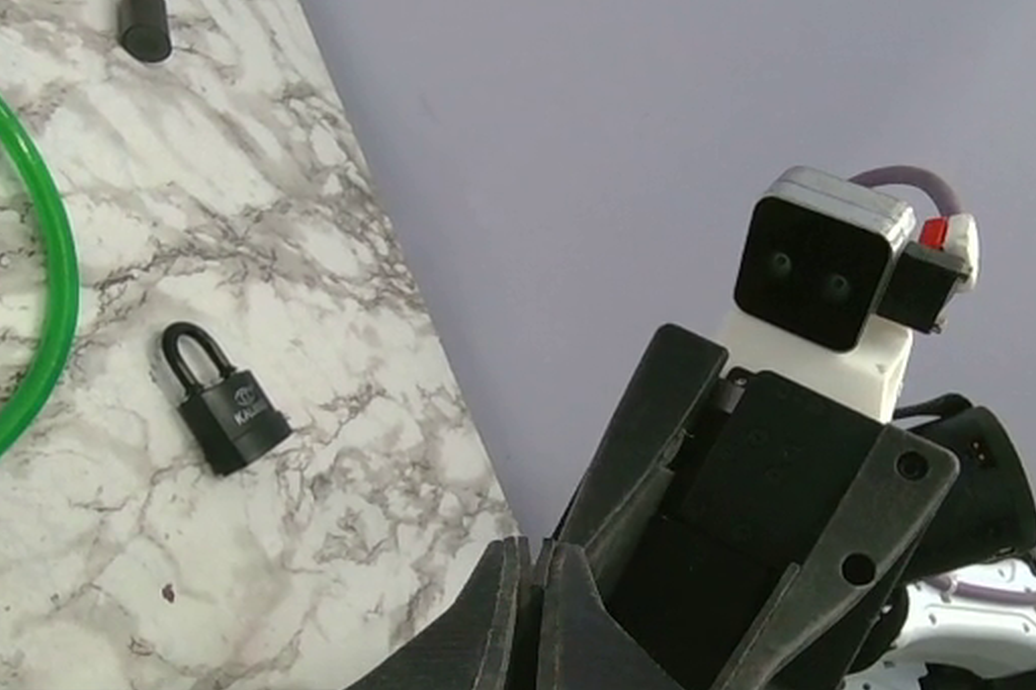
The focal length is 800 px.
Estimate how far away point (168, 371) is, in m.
0.448
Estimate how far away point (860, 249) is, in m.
0.215
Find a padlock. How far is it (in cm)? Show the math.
Pixel: (227, 397)
Edge pixels: (180, 413), (249, 371)
Span in pixels = sqrt((249 - 180)^2 + (413 - 371)^2) = 81 px
Real span: about 4.7 cm
Depth = focal length * real span / span in pixels = 800 * 4.7 / 81 = 46.4 cm
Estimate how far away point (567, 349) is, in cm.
81.0
